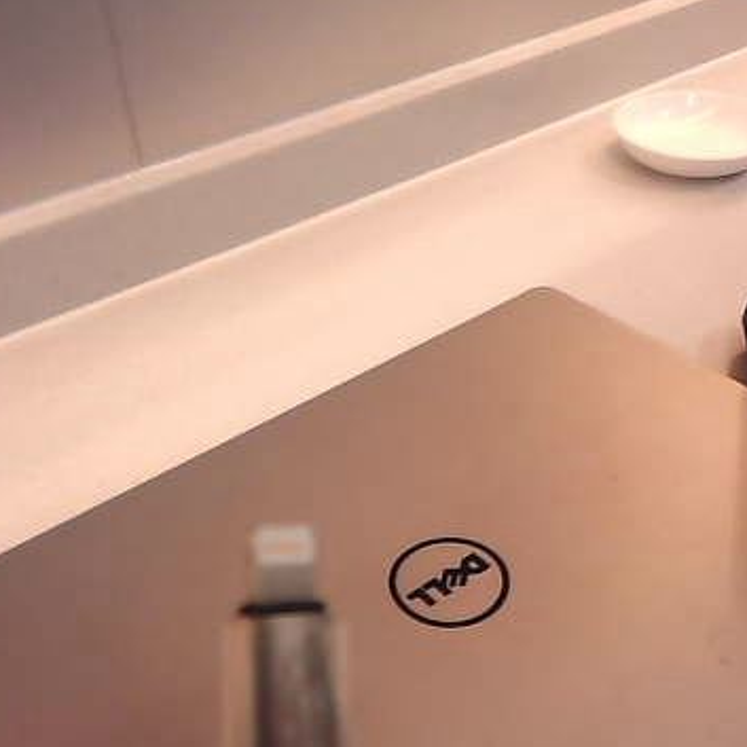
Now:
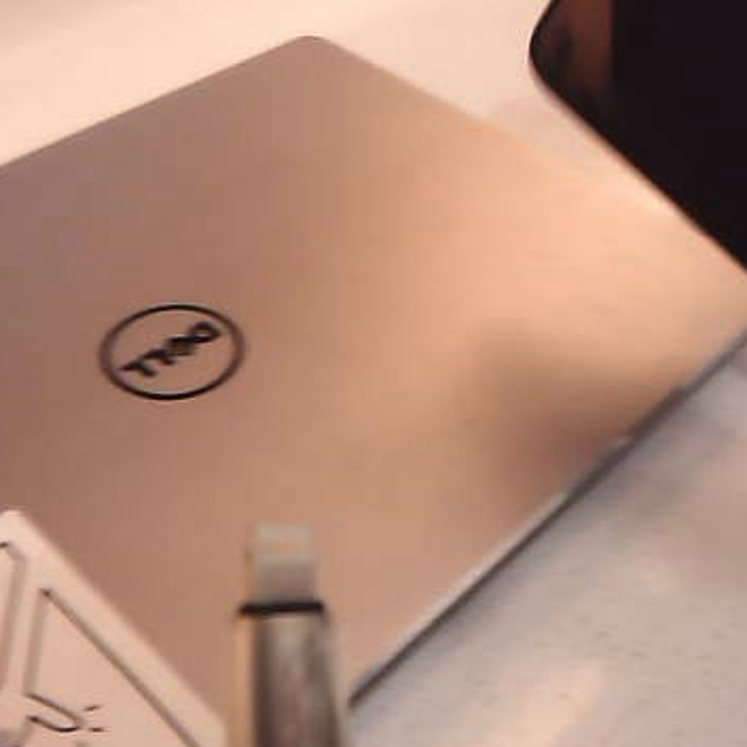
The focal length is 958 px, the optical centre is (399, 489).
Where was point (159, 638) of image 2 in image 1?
out of view
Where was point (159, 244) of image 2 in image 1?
[429, 481]
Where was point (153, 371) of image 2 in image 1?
[433, 599]
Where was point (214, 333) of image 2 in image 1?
[484, 565]
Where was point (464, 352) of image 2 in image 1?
[712, 591]
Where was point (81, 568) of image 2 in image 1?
out of view
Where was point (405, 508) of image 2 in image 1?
[672, 744]
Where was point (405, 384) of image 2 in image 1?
[659, 620]
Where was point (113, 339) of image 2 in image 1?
[397, 568]
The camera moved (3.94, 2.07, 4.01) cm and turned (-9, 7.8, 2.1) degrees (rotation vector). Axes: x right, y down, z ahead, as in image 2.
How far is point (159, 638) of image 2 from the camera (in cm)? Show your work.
Same point in image 1: out of view, so can't triangulate
Estimated depth: about 22.1 cm
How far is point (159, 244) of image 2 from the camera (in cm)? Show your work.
Same point in image 1: (429, 481)
Lens distortion: small
With the camera's turn undone = (429, 481) rotated by (9, -7.8, -2.1) degrees = (294, 330)
Shift in x = 294 - 159 = 135 px
Pixels from centre = 294 - 399 = -105 px
Depth = (focal length * move right - pixels from centre * move ahead) / shift = (958 * 3.94 - (-105) * 4.01) / 135 = (3774.52 - (-421.05)) / 135 = 4195.57 / 135 = 31.1 cm
